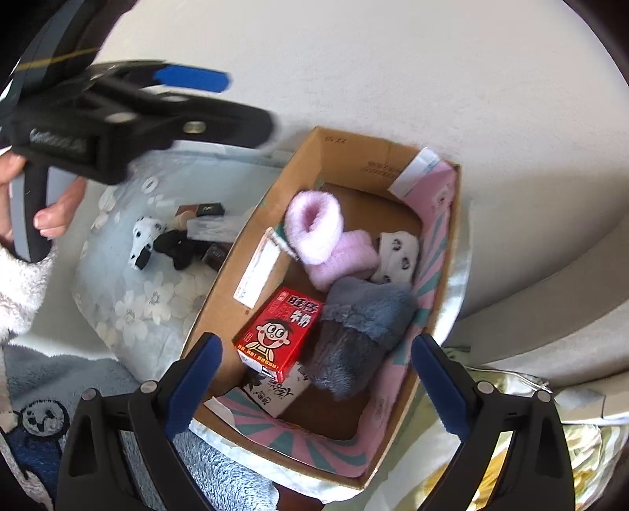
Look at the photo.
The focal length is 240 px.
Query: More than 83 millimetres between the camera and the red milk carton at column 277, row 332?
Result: yes
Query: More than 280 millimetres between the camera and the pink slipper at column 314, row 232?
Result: no
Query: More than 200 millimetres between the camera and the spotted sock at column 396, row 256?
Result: yes
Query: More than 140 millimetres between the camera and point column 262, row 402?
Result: yes
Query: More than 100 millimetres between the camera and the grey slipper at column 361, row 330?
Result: yes
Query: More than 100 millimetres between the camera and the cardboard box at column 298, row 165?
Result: yes
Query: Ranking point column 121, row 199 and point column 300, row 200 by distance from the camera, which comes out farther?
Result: point column 121, row 199
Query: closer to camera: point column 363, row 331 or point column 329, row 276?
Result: point column 363, row 331
